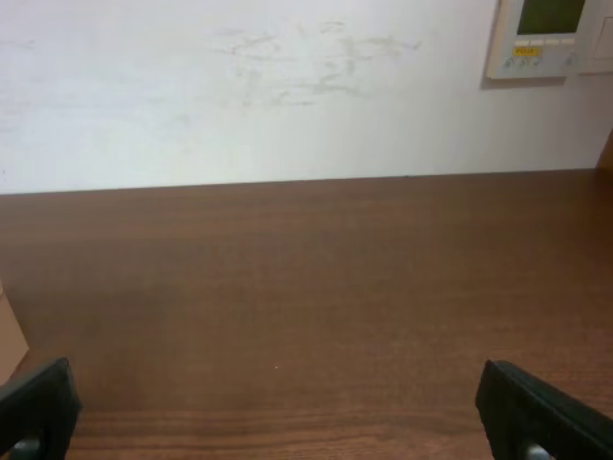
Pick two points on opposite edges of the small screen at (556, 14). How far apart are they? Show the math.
True size ≈ 7.9 cm
Endpoints: (521, 14), (581, 14)
Size in the image = 581 − 521 = 60 px
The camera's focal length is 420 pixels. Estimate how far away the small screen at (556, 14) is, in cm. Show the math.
Distance = focal length × true size / size in the image = 420 × 7.9 / 60 = 55.3 cm
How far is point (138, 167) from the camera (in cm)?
60.9
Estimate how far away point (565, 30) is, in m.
0.544
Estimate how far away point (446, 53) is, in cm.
55.8
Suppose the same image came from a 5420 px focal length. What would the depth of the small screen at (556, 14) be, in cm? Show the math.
Distance = focal length × true size / size in the image = 5420 × 7.9 / 60 = 713.6 cm
